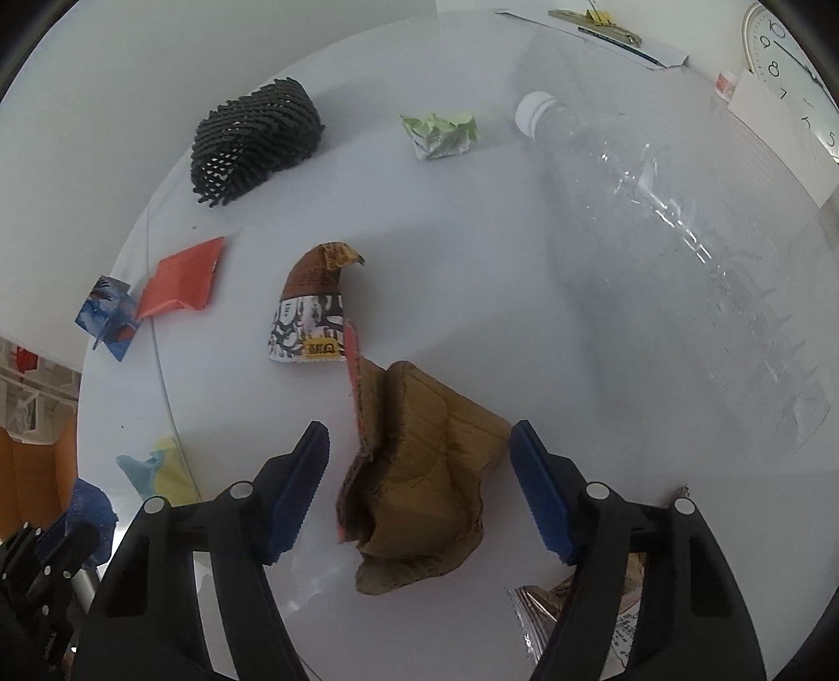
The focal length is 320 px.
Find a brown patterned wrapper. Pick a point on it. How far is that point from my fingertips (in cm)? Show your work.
Where the fingertips would meet: pixel (421, 434), depth: about 12.9 cm
Brown patterned wrapper: pixel (312, 314), depth: about 13.4 cm
Ahead = object depth - fingertip depth = 13.4 - 12.9 = 0.5 cm
Right of the fingertips: about -4.6 cm
Down from the fingertips: about -5.0 cm
Straight-line distance = sqrt(ahead^2 + right^2 + down^2) = sqrt(0.5^2 + (-4.6)^2 + (-5.0)^2) = 6.8 cm
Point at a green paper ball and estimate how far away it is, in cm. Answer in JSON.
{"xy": [441, 131], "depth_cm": 16.1}
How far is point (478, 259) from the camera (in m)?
0.155
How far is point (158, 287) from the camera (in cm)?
17.8
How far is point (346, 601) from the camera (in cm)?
11.2
